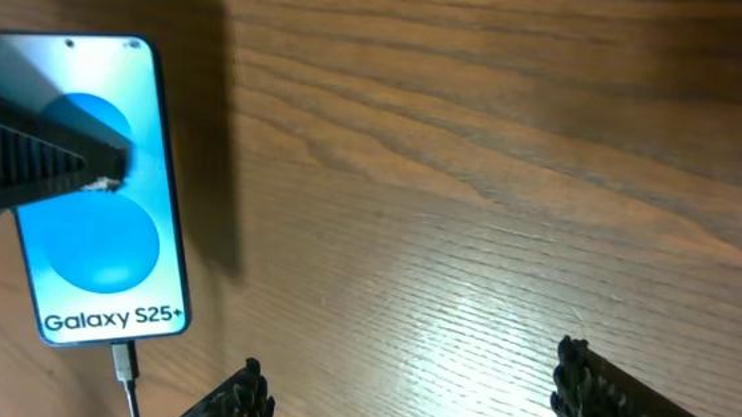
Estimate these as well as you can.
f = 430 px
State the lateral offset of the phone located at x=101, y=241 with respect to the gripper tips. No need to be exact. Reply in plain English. The lateral shift required before the jaws line up with the phone located at x=101, y=241 is 6 inches left.
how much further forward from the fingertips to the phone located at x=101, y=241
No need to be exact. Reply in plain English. Only counting the approach direction, the phone located at x=101, y=241 is forward of the fingertip plane by 5 inches.
